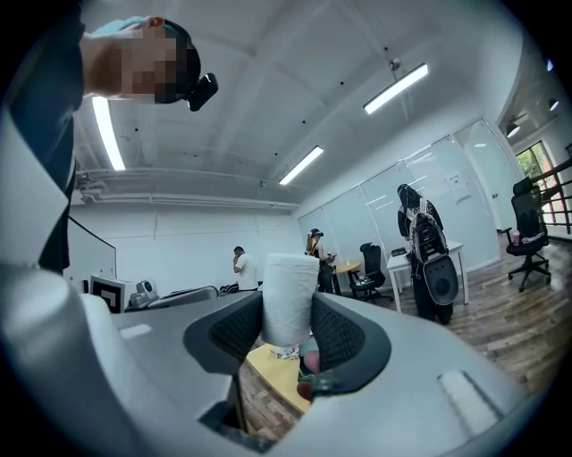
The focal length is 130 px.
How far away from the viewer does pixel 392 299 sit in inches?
66.80

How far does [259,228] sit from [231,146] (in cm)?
208.6

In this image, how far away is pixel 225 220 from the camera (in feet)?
9.993

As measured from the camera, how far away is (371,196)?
2.429 meters

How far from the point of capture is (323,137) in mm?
2579

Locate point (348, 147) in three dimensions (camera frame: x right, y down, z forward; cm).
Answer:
(139.1, -179.7, 268.2)

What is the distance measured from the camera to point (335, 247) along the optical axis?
313.1 centimetres

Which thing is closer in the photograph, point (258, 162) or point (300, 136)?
point (300, 136)

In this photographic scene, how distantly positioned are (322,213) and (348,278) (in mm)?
1714

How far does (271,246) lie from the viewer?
3509mm

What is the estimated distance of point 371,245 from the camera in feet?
6.790

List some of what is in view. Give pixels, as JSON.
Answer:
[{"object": "yellow table", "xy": [273, 369]}]

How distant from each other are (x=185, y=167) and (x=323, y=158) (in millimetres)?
3401

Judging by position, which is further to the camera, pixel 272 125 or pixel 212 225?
pixel 212 225

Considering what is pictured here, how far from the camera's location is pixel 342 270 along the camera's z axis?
2.201 metres

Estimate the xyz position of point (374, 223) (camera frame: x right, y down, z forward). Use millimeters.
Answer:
(1727, -43, 2415)

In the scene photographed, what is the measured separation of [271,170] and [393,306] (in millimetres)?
3809

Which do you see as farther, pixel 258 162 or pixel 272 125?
pixel 258 162
